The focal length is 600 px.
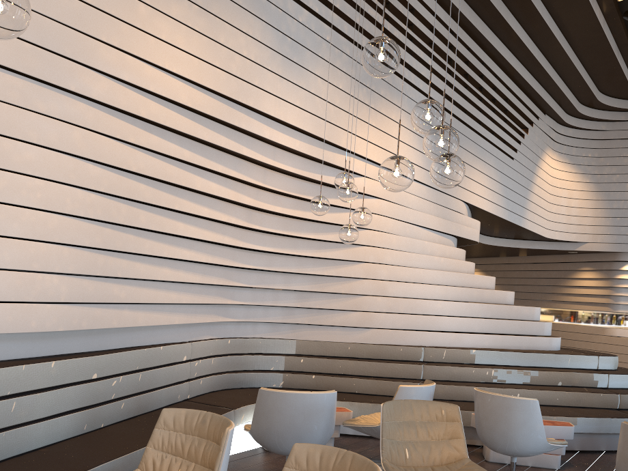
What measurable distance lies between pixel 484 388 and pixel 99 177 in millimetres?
4468

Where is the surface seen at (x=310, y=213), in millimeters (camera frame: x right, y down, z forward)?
(-38, -217, 6113)

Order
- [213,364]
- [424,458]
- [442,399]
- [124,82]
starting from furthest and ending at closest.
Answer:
[442,399], [213,364], [124,82], [424,458]

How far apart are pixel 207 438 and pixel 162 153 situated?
2.20 meters

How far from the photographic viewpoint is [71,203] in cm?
370

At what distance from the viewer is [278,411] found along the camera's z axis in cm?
393

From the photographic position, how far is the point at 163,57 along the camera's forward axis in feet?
13.9

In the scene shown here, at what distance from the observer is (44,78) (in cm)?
352

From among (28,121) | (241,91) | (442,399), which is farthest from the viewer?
(442,399)

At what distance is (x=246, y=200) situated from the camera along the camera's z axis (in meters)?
5.36

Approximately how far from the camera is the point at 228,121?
4.82 metres

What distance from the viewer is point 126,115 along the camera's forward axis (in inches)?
160

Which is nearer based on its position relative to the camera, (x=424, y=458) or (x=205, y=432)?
(x=205, y=432)

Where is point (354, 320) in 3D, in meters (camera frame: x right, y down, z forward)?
(0.45, 0.93, 6.57)

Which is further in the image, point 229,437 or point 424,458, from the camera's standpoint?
point 424,458

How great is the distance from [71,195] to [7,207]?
44 centimetres

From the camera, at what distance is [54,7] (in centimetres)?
359

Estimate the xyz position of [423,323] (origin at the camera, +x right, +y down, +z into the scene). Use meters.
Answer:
(1.26, 1.00, 6.84)

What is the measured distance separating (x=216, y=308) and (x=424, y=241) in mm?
2942

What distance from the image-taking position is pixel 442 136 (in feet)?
9.28

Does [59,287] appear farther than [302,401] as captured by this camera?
No

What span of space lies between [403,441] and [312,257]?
10.1ft

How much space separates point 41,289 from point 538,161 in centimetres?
1040
